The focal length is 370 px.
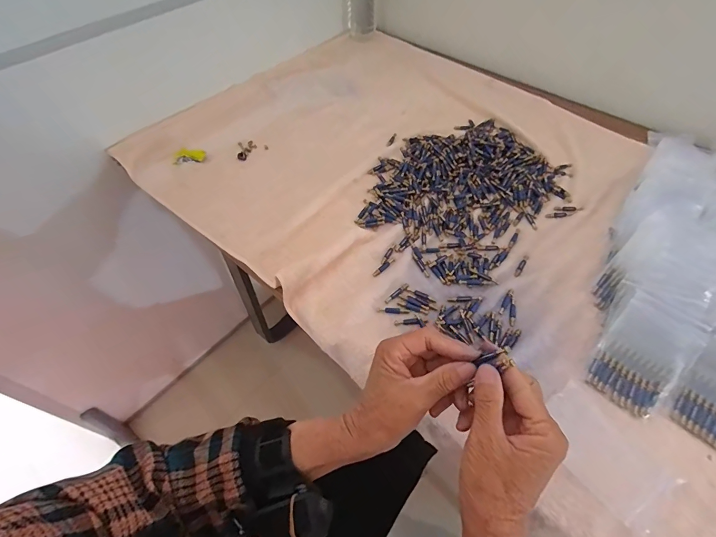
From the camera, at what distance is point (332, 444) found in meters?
0.302

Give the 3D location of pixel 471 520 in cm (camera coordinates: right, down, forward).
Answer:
(7.6, 16.8, 24.8)

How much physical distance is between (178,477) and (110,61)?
2.170 ft

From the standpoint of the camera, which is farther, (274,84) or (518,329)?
(274,84)

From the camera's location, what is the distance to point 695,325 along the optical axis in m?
0.405

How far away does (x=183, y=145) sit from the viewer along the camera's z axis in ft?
2.129

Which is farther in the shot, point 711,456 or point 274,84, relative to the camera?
point 274,84

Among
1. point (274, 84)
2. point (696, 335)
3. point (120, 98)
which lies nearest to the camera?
point (696, 335)

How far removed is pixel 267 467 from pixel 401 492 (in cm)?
43.1

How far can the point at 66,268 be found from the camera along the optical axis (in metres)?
0.754

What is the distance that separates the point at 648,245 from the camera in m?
0.439

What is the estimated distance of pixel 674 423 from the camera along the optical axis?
38.3 cm

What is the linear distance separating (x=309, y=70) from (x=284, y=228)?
476 millimetres

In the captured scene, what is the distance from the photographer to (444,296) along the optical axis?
473 millimetres

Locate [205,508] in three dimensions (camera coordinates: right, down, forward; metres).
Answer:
(-0.131, 0.206, 0.319)

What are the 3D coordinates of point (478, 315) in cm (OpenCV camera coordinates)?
(14.7, 5.8, 45.4)

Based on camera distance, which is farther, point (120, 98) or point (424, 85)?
point (424, 85)

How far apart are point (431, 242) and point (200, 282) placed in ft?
2.205

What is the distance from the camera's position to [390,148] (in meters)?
0.652

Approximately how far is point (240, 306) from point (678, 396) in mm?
1116

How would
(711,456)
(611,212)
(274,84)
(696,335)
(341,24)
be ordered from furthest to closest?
(341,24) → (274,84) → (611,212) → (696,335) → (711,456)

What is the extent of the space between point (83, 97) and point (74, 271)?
35.3 cm

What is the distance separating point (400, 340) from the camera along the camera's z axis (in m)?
0.314
